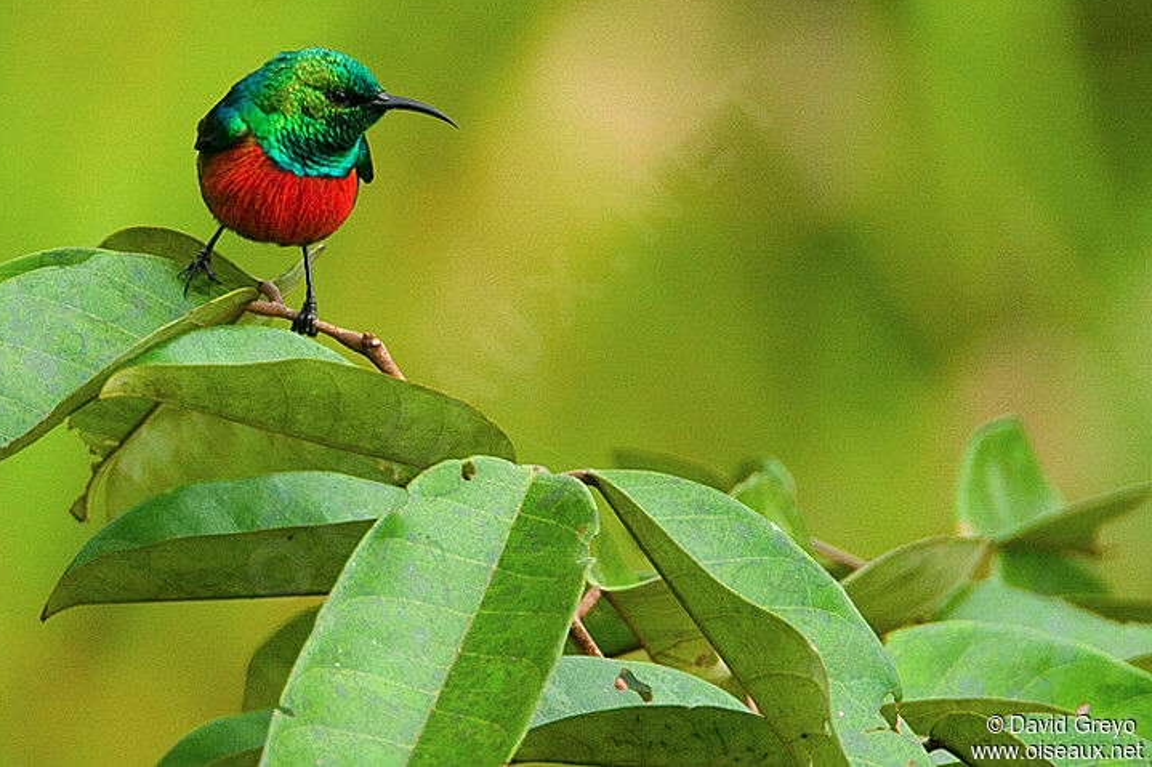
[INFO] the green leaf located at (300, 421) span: 8.5 cm
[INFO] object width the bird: 3.9 cm
